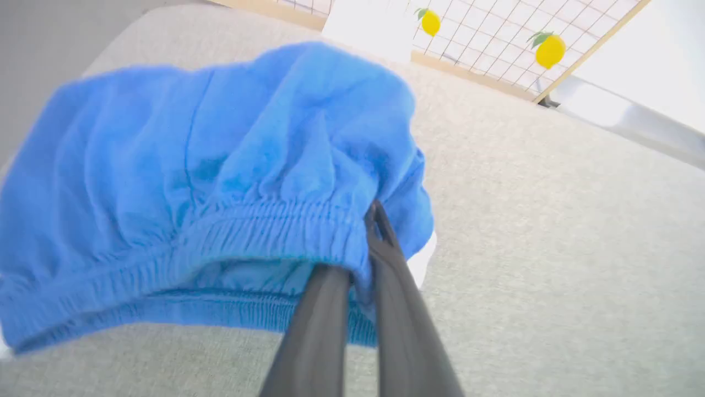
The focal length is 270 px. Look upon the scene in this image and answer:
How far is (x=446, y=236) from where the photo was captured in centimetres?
20.8

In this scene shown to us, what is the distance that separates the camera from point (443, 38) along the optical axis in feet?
2.414

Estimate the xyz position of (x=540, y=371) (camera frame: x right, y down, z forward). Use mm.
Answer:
(133, 129, 181)

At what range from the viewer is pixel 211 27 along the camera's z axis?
0.275m

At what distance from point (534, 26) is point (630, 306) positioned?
2.341ft

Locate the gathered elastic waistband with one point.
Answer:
(264, 226)

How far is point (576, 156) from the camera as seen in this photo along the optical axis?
0.958ft

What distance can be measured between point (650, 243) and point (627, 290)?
78 millimetres

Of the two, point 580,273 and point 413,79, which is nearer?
point 580,273

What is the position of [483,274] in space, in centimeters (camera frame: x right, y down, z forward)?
(10.1, 6.5, 20.1)

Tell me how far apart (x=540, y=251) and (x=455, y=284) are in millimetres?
89

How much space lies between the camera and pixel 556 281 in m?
0.212

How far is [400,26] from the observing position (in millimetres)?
700

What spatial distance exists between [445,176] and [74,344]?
0.273 metres

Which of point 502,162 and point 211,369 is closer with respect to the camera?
point 211,369

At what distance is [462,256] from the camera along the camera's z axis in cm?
20.4

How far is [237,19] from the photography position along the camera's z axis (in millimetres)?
288

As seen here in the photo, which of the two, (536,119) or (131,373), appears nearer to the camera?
(131,373)
